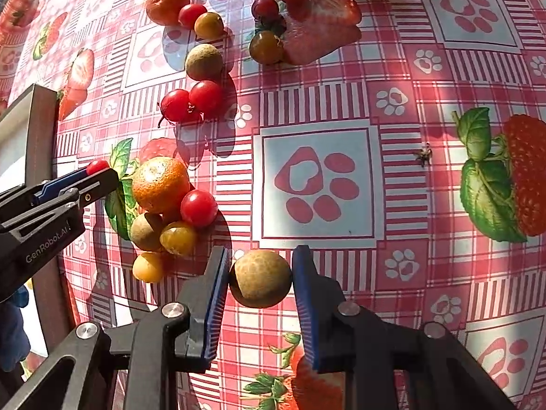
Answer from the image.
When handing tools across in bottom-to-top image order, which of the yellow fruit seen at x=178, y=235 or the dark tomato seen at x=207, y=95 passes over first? The yellow fruit
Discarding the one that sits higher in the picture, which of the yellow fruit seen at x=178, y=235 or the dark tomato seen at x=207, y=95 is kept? The yellow fruit
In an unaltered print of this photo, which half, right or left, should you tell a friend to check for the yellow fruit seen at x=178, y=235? Left
